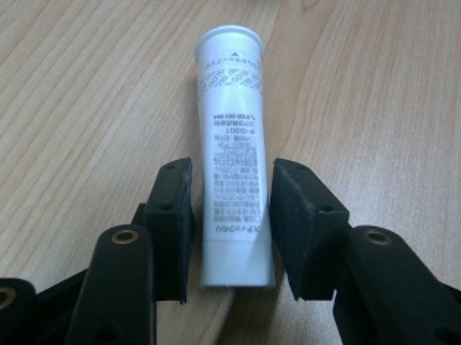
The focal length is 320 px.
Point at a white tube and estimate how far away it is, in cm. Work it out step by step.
Position in the image: (232, 147)
Endpoints: (232, 25), (238, 286)
Size in pixels = √((238 − 232)² + (286 − 25)²) = 261 px
Physical size ≈ 8.2 cm
Distance = focal length × physical size / size in pixels = 320 × 8.2 / 261 = 10.1 cm
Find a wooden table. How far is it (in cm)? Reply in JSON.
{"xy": [38, 110], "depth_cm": 13.0}
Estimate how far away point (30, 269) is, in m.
0.103
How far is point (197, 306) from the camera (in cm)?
9.8
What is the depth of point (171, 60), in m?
0.140
